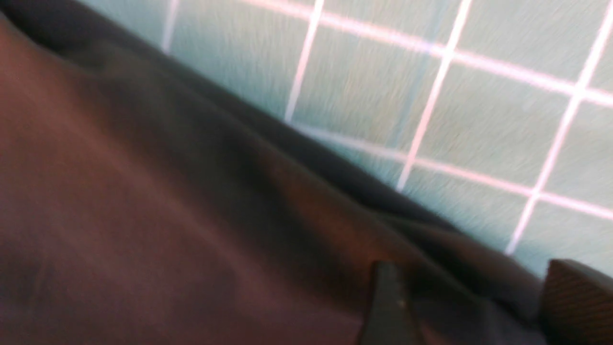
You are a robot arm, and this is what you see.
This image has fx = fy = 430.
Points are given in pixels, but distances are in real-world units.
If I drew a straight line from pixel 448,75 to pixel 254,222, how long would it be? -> Approx. 0.077 m
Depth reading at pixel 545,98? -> Approx. 0.138 m
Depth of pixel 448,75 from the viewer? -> Approx. 0.138 m
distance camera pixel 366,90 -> Approx. 0.141 m
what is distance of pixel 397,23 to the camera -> Approx. 0.135 m
